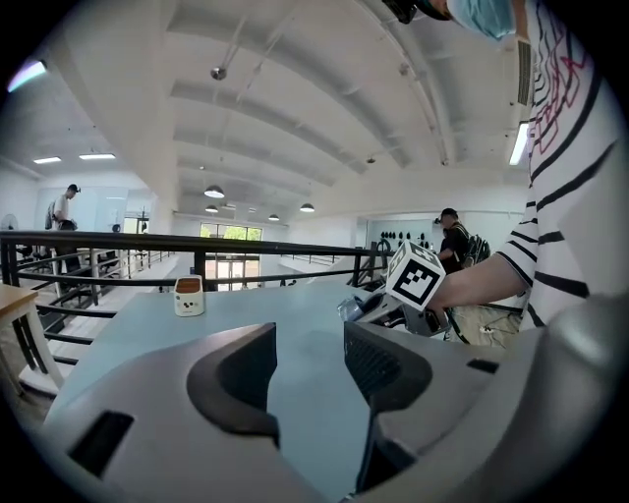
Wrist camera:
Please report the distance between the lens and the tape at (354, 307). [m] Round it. It's about 0.29 m away.
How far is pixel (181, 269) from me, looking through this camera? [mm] I'd say 5408 mm.
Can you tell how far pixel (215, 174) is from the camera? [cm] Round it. Approximately 456 cm.
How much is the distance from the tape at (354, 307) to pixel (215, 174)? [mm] It comes to 6436 mm.
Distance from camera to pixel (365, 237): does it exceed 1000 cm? no
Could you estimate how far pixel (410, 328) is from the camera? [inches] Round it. Somewhere near 9 in.
